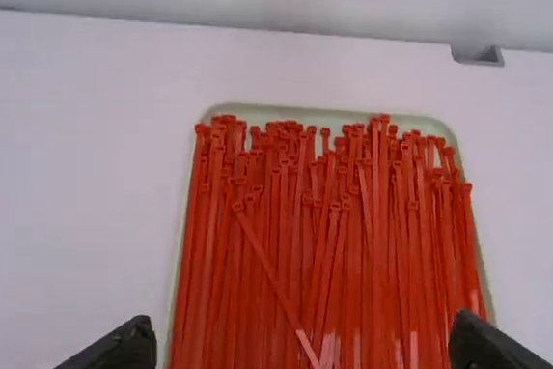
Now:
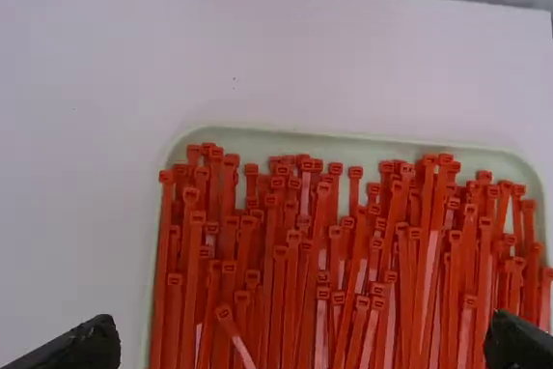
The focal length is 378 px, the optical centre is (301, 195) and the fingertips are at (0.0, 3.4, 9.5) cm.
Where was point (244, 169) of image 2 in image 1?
[250, 130]
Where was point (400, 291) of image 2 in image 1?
[361, 198]
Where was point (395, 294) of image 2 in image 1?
[358, 202]
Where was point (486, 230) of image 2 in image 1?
[420, 163]
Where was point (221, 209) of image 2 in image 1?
[235, 149]
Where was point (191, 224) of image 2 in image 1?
[216, 153]
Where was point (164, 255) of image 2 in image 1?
[197, 174]
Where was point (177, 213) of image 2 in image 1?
[205, 152]
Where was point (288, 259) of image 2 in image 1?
[281, 175]
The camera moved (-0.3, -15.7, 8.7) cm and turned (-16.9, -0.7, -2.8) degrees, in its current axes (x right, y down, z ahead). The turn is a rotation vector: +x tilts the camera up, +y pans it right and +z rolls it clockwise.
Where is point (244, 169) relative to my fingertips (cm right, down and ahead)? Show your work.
Match in image 1: (250, 130)
Lens distortion: small
With the camera's turn undone = (250, 130) rotated by (16.9, 0.7, 2.8) degrees = (256, 3)
Parallax in y = 3 - 169 = -166 px
Pixels from centre = 3 - 195 = -192 px
Depth = (focal length · move down - pixels from centre · move ahead) / parallax = (378 · (-15.7) - (-192) · 8.7) / (-166) = (-5934.6 - (-1670.4)) / (-166) = -4264.2 / (-166) = 25.7 cm
Right of the camera = (x - centre x) · depth / focal length = (244 - 301) · 25.7 / 378 = -3.9 cm
Down from the camera = (y - centre y) · depth / focal length = (169 - 195) · 25.7 / 378 = -1.8 cm
Offset = (right, down, depth) - fingertips = (-3.9, -1.8, 25.7) - (0.0, 3.4, 9.5) = (-3.9, -5.2, 16.2) cm
Would the fingertips close on that exact spot? no
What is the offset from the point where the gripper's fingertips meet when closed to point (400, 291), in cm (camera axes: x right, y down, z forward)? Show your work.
Match in image 1: (361, 198)
Lens distortion: small
With the camera's turn undone = (361, 198) rotated by (16.9, 0.7, 2.8) degrees = (371, 87)
Parallax in y = 87 - 291 = -204 px
Pixels from centre = 87 - 195 = -108 px
Depth = (focal length · move down - pixels from centre · move ahead) / parallax = (378 · (-15.7) - (-108) · 8.7) / (-204) = (-5934.6 - (-939.6)) / (-204) = -4995 / (-204) = 24.5 cm
Right of the camera = (x - centre x) · depth / focal length = (400 - 301) · 24.5 / 378 = 6.4 cm
Down from the camera = (y - centre y) · depth / focal length = (291 - 195) · 24.5 / 378 = 6.2 cm
Offset = (right, down, depth) - fingertips = (6.4, 6.2, 24.5) - (0.0, 3.4, 9.5) = (6.4, 2.8, 15.0) cm
Would the fingertips close on that exact spot? no
